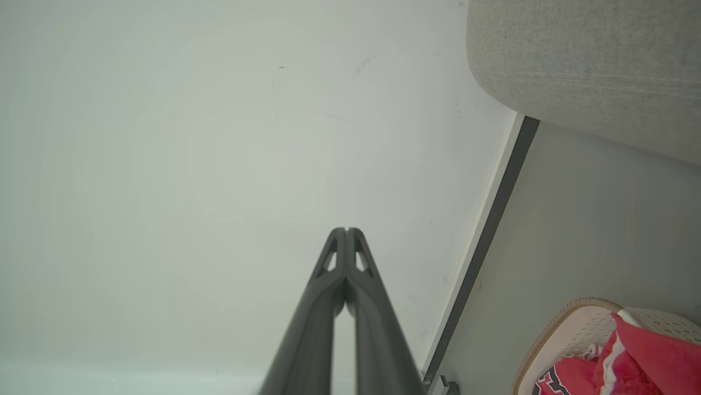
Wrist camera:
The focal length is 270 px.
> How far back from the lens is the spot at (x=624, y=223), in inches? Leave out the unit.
16.9
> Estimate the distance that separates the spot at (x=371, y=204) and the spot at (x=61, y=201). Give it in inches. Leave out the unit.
29.5
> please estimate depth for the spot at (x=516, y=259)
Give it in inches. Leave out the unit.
26.8
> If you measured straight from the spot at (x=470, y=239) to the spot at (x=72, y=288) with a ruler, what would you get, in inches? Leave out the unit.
45.4
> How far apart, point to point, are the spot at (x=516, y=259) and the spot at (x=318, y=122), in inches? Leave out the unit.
23.4
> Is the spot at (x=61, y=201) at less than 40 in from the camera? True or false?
true
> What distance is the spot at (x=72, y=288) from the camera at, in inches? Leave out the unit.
29.2
